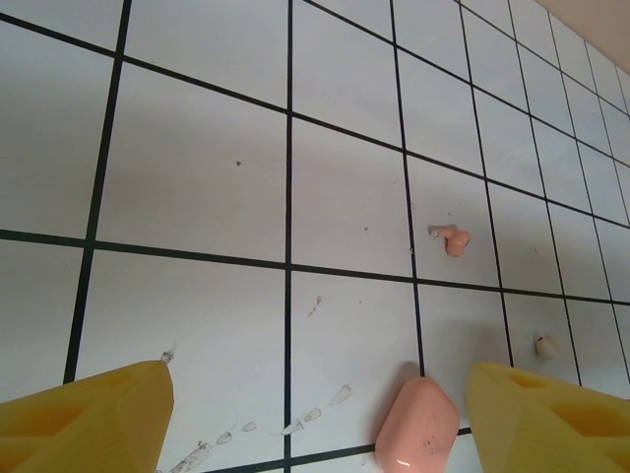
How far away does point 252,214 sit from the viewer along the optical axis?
218 mm

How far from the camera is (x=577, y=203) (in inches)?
17.18

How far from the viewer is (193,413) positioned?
6.97 inches

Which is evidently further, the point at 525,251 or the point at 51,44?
the point at 525,251

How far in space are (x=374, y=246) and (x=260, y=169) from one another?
0.091 metres

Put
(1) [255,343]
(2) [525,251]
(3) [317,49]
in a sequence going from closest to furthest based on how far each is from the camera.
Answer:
(1) [255,343], (3) [317,49], (2) [525,251]

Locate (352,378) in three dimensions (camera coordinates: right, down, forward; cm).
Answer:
(2.3, 8.1, 22.6)

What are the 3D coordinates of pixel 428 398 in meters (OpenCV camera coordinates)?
(0.068, 0.094, 0.228)

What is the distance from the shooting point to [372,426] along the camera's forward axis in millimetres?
225

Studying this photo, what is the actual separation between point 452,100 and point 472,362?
22.7 cm

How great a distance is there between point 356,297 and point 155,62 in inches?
6.94

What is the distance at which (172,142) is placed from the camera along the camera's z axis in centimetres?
20.3

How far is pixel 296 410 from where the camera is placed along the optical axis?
20.3cm

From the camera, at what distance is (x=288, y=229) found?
0.748 feet

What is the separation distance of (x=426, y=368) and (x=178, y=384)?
0.525 feet

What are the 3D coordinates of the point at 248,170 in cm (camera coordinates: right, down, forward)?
(-3.7, -3.9, 22.3)

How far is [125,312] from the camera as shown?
172mm

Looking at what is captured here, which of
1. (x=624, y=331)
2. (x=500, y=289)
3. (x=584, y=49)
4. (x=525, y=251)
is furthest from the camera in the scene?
(x=584, y=49)

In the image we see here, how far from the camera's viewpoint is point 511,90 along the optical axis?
419 millimetres

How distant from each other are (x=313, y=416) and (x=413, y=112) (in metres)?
0.241

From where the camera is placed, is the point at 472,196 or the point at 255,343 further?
the point at 472,196

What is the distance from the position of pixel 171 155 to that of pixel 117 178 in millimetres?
30

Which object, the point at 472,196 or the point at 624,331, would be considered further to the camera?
the point at 624,331
